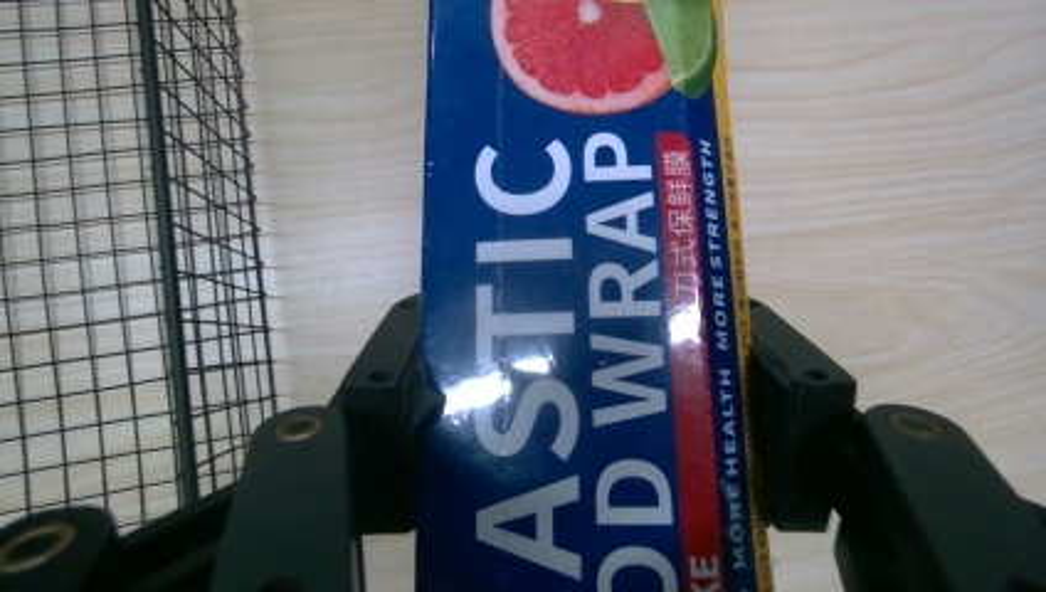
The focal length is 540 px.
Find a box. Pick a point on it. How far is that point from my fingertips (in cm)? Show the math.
Where the fingertips would meet: pixel (568, 331), depth ≈ 11.4 cm
Box: pixel (585, 474), depth ≈ 7.5 cm
Forward = object depth - fingertip depth = 7.5 - 11.4 = -3.9 cm
Right of the fingertips ≈ -0.1 cm
Down from the fingertips ≈ 1.8 cm
Distance = √(forward² + right² + down²) = √((-3.9)² + (-0.1)² + 1.8²) = 4.3 cm
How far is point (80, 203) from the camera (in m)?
0.207
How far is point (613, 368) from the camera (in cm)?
7.8
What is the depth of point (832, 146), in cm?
24.7
